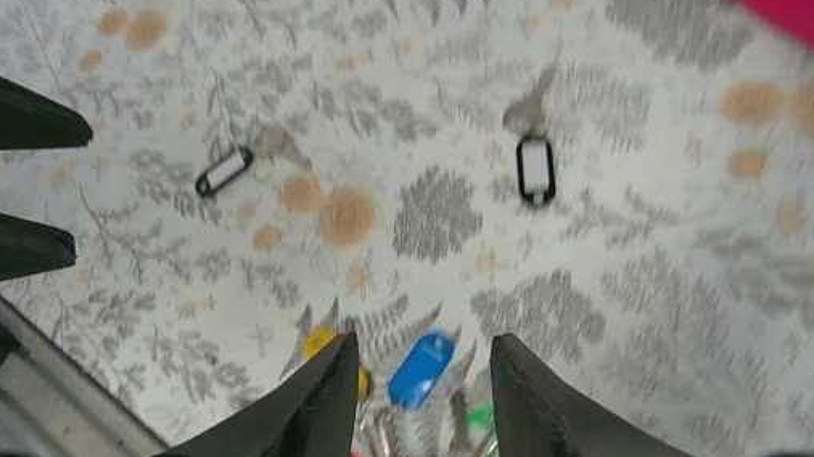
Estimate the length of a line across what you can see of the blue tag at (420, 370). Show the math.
Real size ≈ 4.7 cm
Opposite edges: (398, 404), (444, 334)
Size in pixels = √((444 - 398)² + (404 - 334)²) = 84 px
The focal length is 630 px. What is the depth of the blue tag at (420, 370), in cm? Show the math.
Distance from the camera = focal length × real size / size in pixels = 630 × 4.7 / 84 = 35.2 cm
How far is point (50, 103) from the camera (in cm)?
17.9
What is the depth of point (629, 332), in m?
0.338
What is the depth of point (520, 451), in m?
0.105
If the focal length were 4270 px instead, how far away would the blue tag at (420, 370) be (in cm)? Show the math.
Distance from the camera = focal length × real size / size in pixels = 4270 × 4.7 / 84 = 238.9 cm
